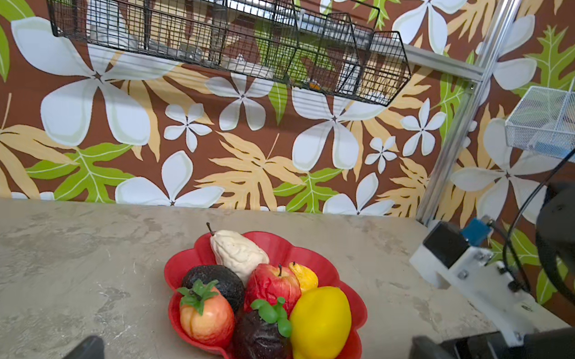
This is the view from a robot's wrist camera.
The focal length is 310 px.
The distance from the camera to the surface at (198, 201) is 68.1 centimetres.
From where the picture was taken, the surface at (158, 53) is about 43.1 centimetres away.
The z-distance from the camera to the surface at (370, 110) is 77.5 centimetres.
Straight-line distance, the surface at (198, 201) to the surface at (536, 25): 85.2 centimetres.
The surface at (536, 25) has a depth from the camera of 76.0 centimetres.
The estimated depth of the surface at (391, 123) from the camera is 81.6 centimetres.
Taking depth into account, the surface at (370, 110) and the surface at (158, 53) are 51.6 centimetres apart.
